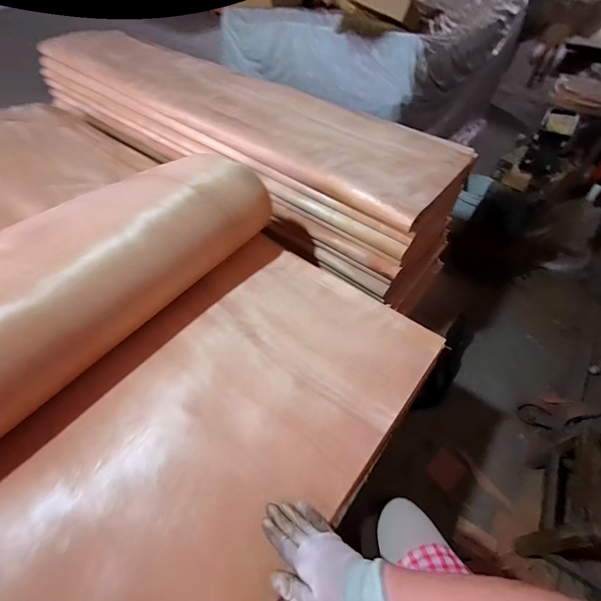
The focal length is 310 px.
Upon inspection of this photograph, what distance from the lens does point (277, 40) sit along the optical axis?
5.748ft

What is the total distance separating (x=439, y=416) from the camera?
3.618ft

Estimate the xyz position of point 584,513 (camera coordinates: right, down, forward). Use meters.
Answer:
(0.629, 0.472, 0.695)

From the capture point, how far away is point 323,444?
1.801 feet

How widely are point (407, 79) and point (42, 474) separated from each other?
6.334 ft

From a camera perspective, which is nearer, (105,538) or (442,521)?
(105,538)

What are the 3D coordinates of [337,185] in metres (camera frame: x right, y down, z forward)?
(0.098, -0.308, 0.841)

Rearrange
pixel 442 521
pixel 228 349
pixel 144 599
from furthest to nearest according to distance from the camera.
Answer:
pixel 442 521 → pixel 228 349 → pixel 144 599

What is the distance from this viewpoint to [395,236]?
0.823 meters

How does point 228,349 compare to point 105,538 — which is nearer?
point 105,538

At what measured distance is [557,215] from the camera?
1593 millimetres

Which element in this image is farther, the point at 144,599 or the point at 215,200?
the point at 215,200

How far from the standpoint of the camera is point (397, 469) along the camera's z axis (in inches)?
40.60

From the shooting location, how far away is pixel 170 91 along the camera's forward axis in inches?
46.03

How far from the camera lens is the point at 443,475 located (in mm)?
1003

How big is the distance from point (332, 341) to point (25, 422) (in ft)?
1.923

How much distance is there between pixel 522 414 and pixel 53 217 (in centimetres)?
146.1

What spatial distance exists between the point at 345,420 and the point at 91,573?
423 millimetres

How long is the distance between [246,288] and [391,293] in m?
0.440

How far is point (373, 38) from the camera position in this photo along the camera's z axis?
5.042ft

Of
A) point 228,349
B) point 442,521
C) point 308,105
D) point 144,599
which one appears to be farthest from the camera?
point 308,105

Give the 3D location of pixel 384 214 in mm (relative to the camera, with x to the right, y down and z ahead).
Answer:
(214, -217, 794)

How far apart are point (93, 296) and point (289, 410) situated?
1.329 ft
